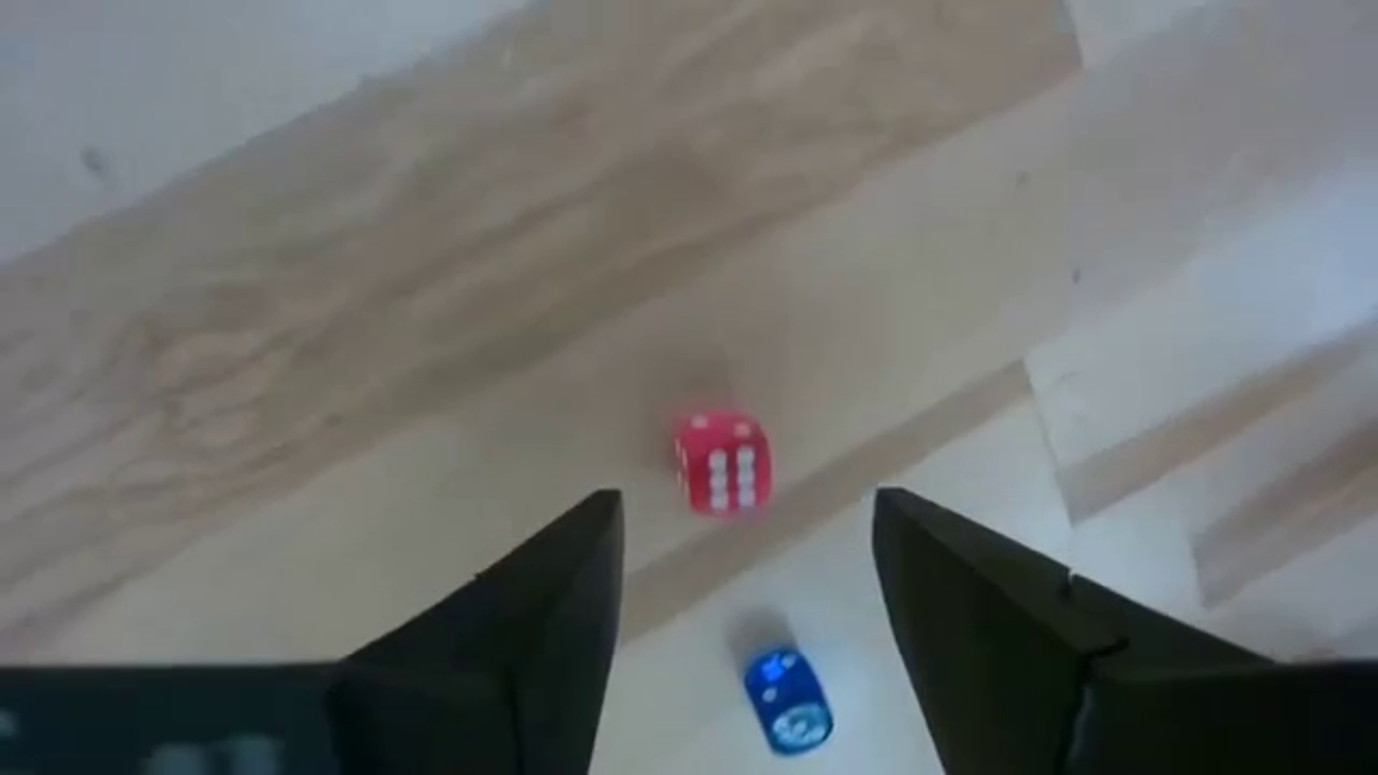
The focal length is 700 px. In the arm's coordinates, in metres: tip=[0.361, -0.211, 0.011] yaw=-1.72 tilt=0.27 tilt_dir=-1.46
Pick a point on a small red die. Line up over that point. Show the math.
Small red die: at (722, 466)
Going straight down, the gripper lands at: (746, 501)
Offset right in the picture: about -0.004 m
Offset up in the picture: about 0.006 m
Picture right, in the arm's axes = (cos(yaw), sin(yaw)) = (cos(-1.72), sin(-1.72)) = (-0.149, -0.989)
Picture up, in the arm's axes = (-sin(yaw), cos(yaw)) = (0.989, -0.149)
Move = offset right * picture right + offset up * picture up = -0.004 * (-0.149, -0.989) + 0.006 * (0.989, -0.149) = (0.007, 0.003) m
Goal = tip + move = (0.361, -0.211) + (0.007, 0.003) = (0.368, -0.208) m
Distance to move = sqrt(0.007^2 + 0.003^2) = 0.008 m
Lined up already (within 0.02 m)? 0.008 < 0.02, so yes
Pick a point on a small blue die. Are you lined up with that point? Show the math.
Small blue die: at (784, 696)
Going straight down, the gripper lands at: (746, 501)
Offset right in the picture: about 0.010 m
Offset up in the picture: about -0.045 m
Picture right, in the arm's axes = (cos(yaw), sin(yaw)) = (cos(-1.72), sin(-1.72)) = (-0.149, -0.989)
Picture up, in the arm's axes = (-sin(yaw), cos(yaw)) = (0.989, -0.149)
Move = offset right * picture right + offset up * picture up = 0.010 * (-0.149, -0.989) + (-0.045) * (0.989, -0.149) = (-0.046, -0.003) m
Goal = tip + move = (0.361, -0.211) + (-0.046, -0.003) = (0.315, -0.214) m
Distance to move = sqrt((-0.046)^2 + (-0.003)^2) = 0.046 m
Lined up (within 0.02 m)? 0.046 >= 0.02, so no
